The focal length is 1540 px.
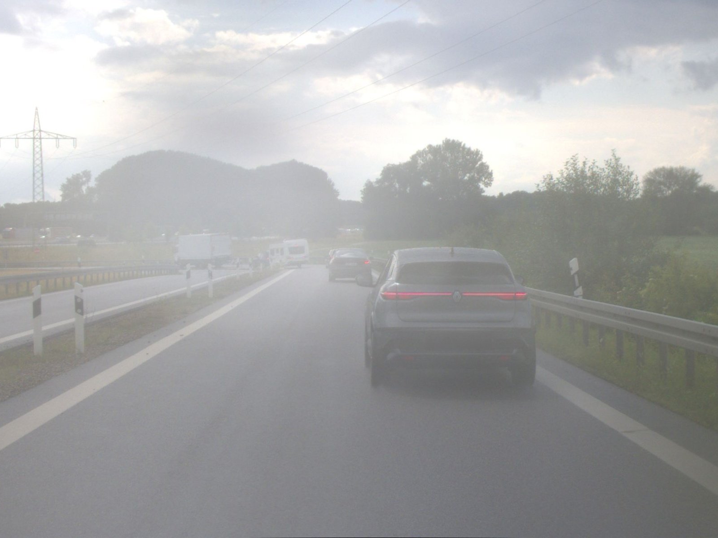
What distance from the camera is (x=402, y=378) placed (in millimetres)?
15122

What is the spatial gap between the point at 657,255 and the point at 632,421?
2638 centimetres

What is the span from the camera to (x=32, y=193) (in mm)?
22483

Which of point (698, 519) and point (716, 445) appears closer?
point (698, 519)

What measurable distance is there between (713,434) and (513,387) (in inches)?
111

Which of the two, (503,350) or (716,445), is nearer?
(716,445)

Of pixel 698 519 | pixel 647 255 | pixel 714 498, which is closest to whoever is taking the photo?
pixel 698 519

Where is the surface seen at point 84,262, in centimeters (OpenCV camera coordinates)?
(-406, -11, 2278)

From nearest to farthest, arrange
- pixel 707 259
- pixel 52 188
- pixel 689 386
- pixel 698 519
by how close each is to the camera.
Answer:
pixel 698 519
pixel 689 386
pixel 52 188
pixel 707 259

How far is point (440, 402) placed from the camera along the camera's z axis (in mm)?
15144

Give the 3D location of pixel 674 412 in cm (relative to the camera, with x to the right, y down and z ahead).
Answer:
(297, 135, 1445)

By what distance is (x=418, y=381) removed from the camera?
15149mm

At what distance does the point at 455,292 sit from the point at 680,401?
249cm

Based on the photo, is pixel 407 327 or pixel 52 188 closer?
pixel 407 327

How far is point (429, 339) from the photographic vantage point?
15.2m

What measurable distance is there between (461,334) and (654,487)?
214 inches

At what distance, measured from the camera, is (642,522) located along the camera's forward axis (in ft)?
27.9

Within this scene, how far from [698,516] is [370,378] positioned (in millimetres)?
6778

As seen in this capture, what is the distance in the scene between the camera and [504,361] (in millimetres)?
15185

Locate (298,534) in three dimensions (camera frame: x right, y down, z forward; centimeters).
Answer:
(-32, 139, 808)

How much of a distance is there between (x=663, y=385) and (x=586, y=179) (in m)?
21.8

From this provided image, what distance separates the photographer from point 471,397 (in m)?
15.1

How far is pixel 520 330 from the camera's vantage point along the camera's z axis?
15113 mm
